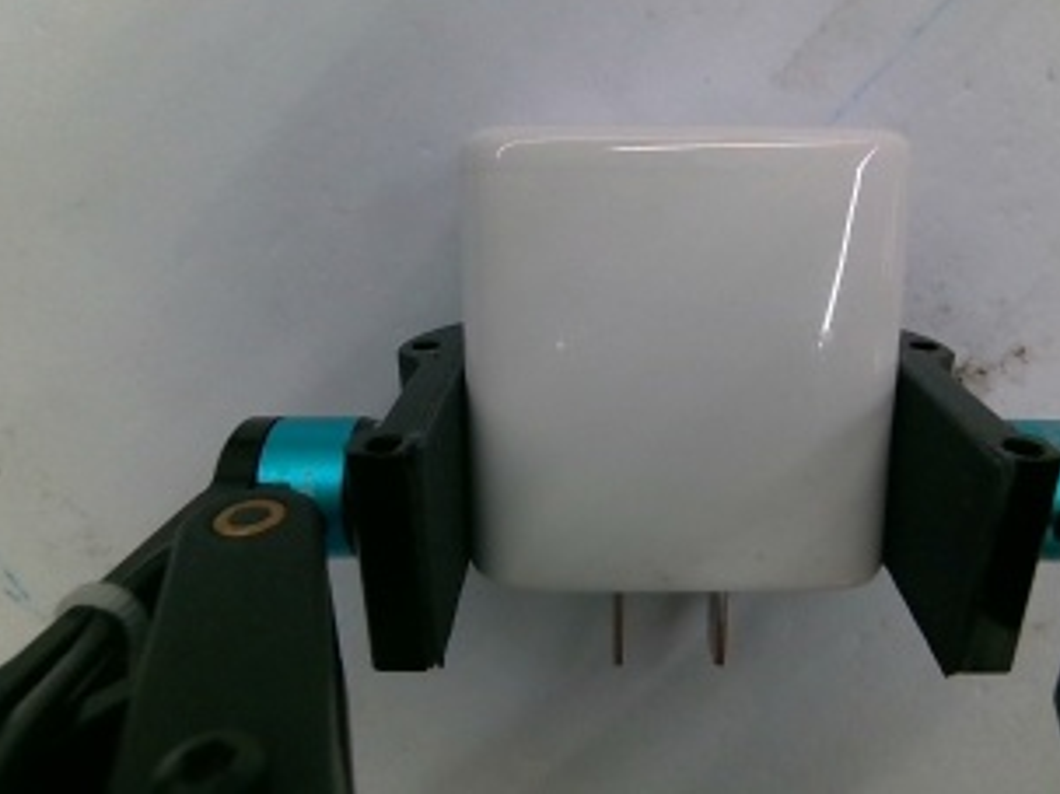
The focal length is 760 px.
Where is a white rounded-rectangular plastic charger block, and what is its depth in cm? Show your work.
Location: (683, 253)
Edge pixels: (683, 131), (683, 589)
Size in the image = 589 - 131 = 458 px
Physical size: about 4.2 cm
Depth = focal length * physical size / size in the image = 760 * 4.2 / 458 = 7.0 cm
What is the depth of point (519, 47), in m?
0.10
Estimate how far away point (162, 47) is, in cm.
9.6
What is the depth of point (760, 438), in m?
0.07
